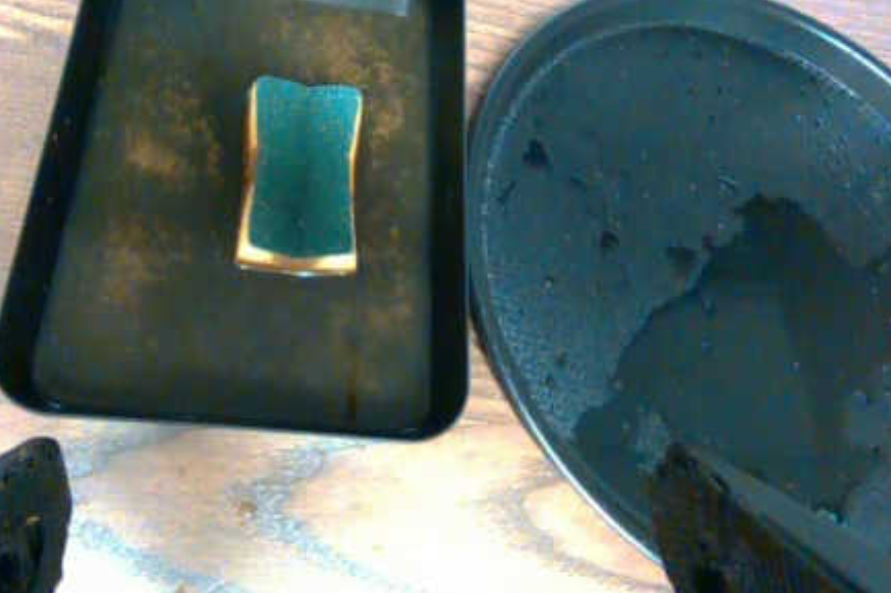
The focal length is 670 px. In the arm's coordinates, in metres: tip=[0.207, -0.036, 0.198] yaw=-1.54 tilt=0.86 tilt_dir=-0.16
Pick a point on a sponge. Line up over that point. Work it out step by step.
Sponge: pixel (303, 118)
Going straight down, the gripper lands at: (251, 499)
Error right in the image ≈ 0.010 m
Error up in the image ≈ 0.168 m
Image right, in the arm's axes = (cos(yaw), sin(yaw)) = (cos(-1.54), sin(-1.54)) = (0.031, -1.000)
Image up, in the arm's axes = (-sin(yaw), cos(yaw)) = (1.000, 0.031)
Move = error right · image right + error up · image up = 0.010 · (0.031, -1.000) + 0.168 · (1.000, 0.031) = (0.168, -0.005) m
New position = tip + move = (0.207, -0.036) + (0.168, -0.005) = (0.375, -0.041) m
Length of the move = √(0.168² + (-0.005)²) = 0.168 m
Lined up before the move (within 0.02 m)? 0.168 ≥ 0.02, so no
